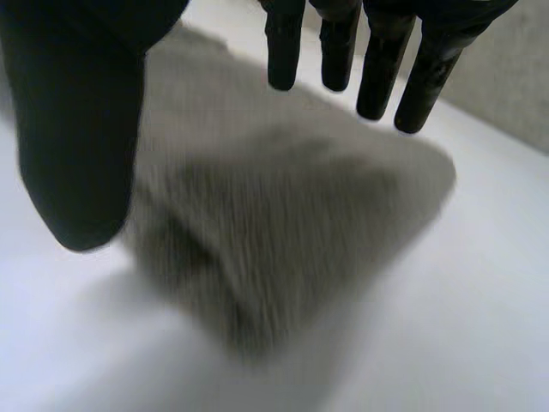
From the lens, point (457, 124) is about 54.5 centimetres away.
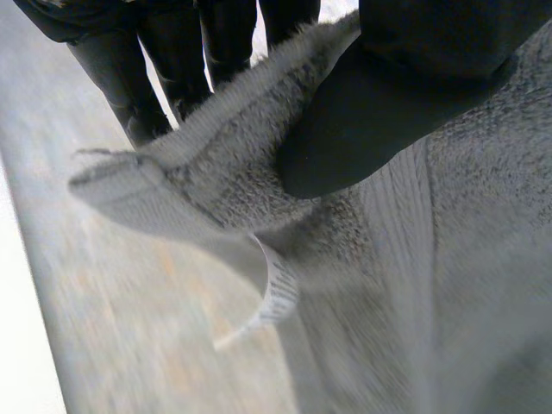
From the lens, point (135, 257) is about 60.2 centimetres away.
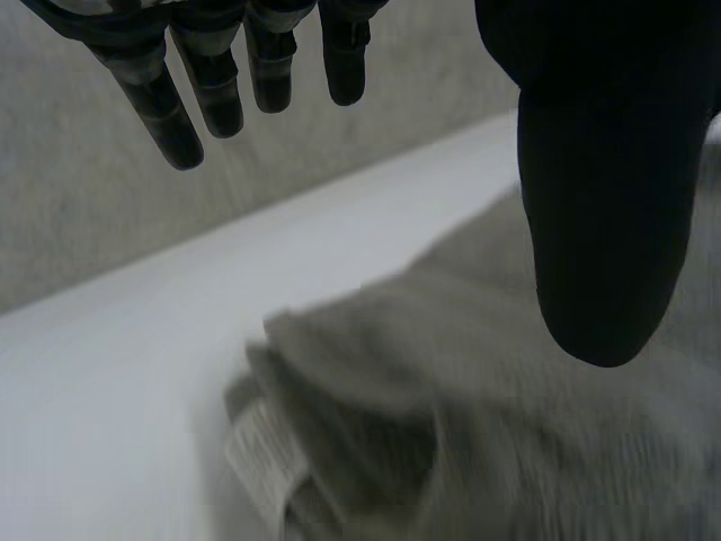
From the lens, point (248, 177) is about 65.8 centimetres away.
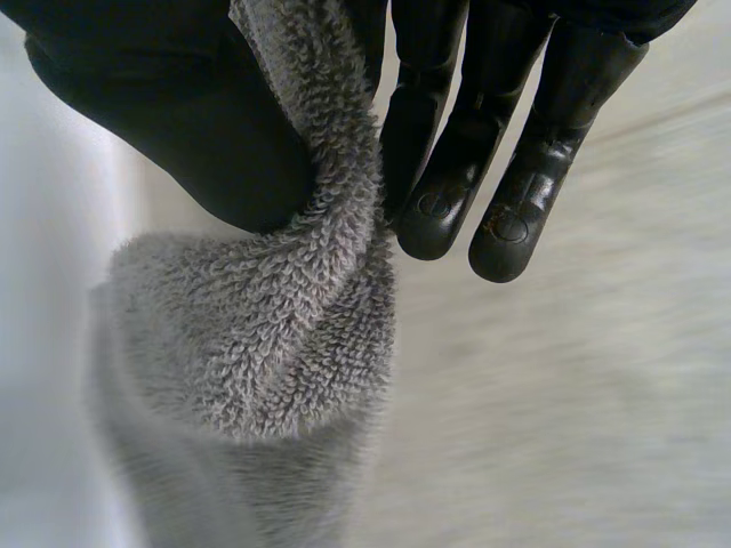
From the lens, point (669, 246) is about 54.5 centimetres away.
